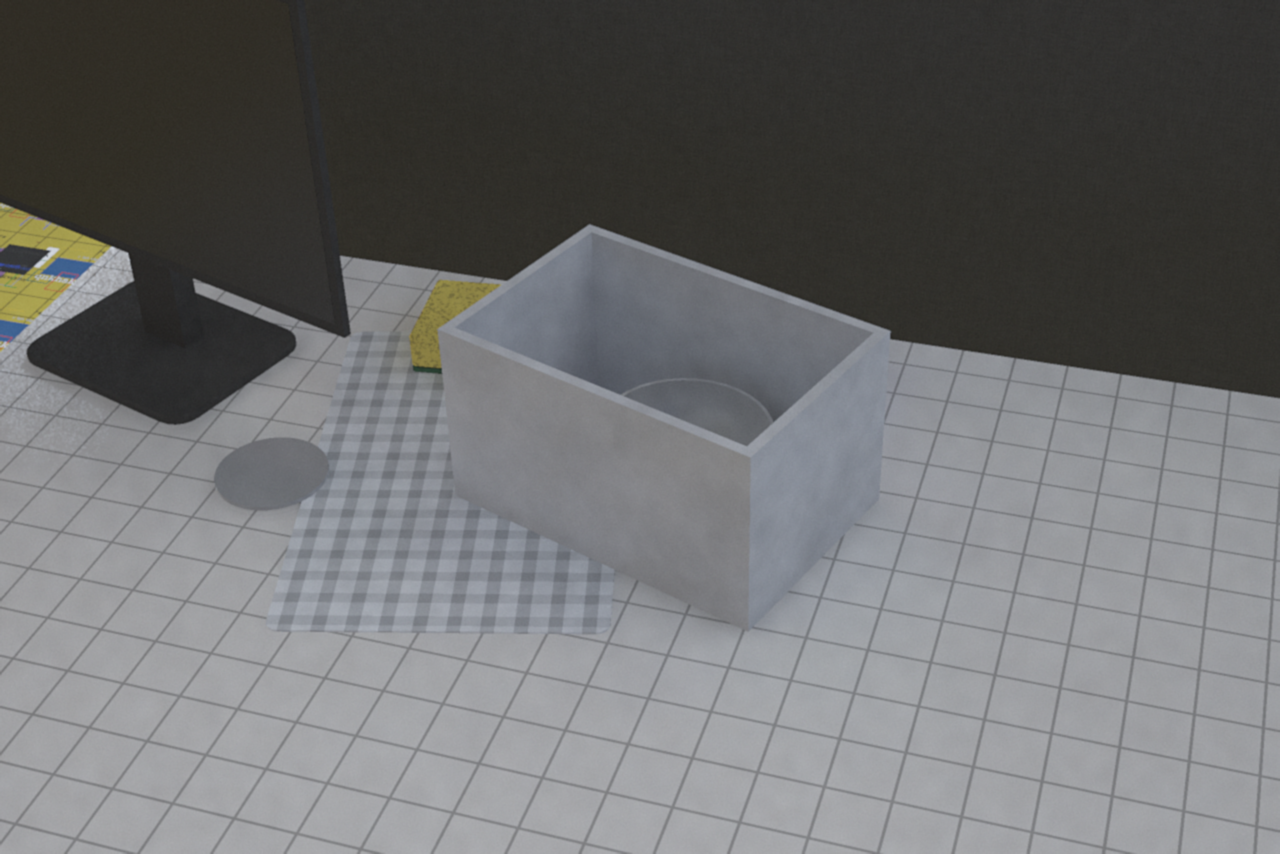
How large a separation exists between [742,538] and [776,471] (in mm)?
56

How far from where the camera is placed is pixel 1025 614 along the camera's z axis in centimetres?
144.2

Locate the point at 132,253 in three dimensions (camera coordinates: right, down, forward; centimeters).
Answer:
(-47.0, -16.1, 170.8)

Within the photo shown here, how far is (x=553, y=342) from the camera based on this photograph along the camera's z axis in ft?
5.262

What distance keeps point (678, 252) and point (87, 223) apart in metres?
0.685

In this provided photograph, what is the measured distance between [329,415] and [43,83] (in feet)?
1.279

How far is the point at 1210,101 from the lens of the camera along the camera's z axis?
182.0cm

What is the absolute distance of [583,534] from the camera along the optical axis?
1.496 m

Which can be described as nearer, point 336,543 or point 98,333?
point 336,543

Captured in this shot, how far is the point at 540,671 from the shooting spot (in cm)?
140.4

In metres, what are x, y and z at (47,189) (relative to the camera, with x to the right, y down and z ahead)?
(-0.557, -0.223, 1.734)

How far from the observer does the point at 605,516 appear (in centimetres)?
146.7

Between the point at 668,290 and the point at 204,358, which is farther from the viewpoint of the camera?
the point at 204,358

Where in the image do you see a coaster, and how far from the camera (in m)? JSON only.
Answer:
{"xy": [271, 473], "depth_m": 1.602}

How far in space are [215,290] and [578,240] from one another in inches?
18.33

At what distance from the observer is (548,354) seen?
1604 mm

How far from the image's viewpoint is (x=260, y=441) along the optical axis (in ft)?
5.380

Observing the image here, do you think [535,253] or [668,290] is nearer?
[668,290]
